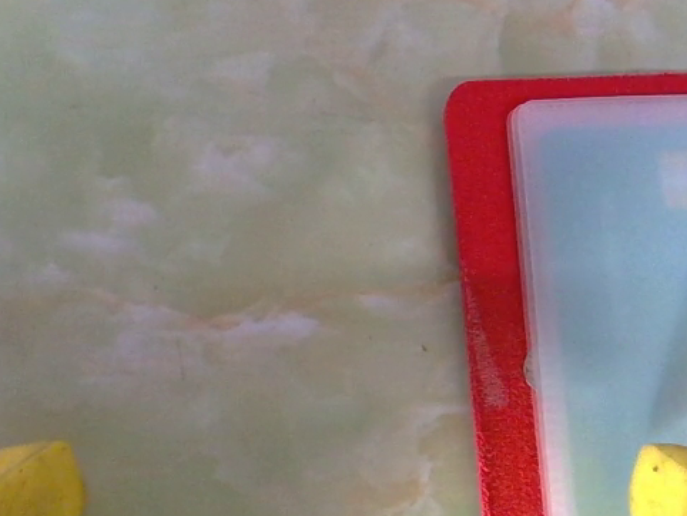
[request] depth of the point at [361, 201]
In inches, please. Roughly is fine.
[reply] 4 in
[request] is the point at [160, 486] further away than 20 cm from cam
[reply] no
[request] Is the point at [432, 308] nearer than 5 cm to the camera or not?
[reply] no
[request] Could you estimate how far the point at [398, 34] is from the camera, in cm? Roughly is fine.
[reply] 11 cm
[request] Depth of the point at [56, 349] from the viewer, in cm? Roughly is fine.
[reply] 10 cm
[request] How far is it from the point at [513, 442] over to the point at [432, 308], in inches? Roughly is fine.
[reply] 1 in
